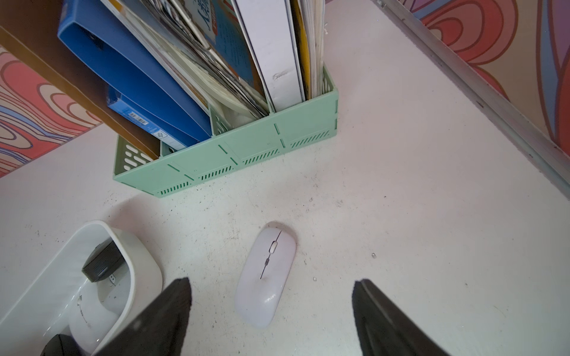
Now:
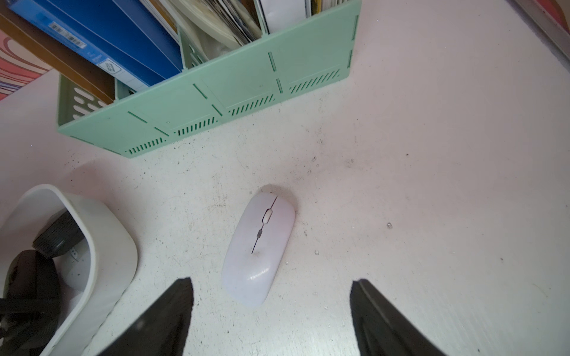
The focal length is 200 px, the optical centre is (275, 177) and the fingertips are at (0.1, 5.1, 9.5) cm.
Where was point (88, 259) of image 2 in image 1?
[127, 283]
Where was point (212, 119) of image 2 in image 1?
[229, 167]
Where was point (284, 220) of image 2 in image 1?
[287, 251]
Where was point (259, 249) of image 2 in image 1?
[266, 275]
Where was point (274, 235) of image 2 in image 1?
[278, 263]
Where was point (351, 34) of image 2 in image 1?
[334, 110]
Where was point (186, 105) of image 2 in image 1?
[211, 158]
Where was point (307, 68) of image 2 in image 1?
[304, 131]
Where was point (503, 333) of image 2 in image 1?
[472, 349]
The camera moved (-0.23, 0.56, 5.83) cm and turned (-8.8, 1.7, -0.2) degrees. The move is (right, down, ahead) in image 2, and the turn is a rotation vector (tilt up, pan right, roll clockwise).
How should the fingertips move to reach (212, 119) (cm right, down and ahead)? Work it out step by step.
Match in image 1: (229, 167)
Lens distortion: small, but non-square pixels can throw off triangulation
Depth ≈ 26.0 cm
Right of the camera ≈ -8.2 cm
Down from the camera ≈ -7.1 cm
Offset = (right, down, depth) - fingertips = (-8.2, -7.1, 26.0) - (0.1, 5.1, 9.5) = (-8.3, -12.2, 16.5) cm
Between the fingers? no
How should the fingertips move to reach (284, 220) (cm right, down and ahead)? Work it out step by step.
Match in image 1: (287, 251)
Lens distortion: small
Without the rotation = (287, 251) rotated by (8.8, -1.7, 0.2) degrees = (280, 218)
Parallax in x = 280 - 284 = -4 px, too small to triangulate
Depth ≈ 21.0 cm
Right of the camera ≈ 1.0 cm
Down from the camera ≈ 4.2 cm
Offset = (right, down, depth) - fingertips = (1.0, 4.2, 21.0) - (0.1, 5.1, 9.5) = (0.9, -0.9, 11.5) cm
Between the fingers? no
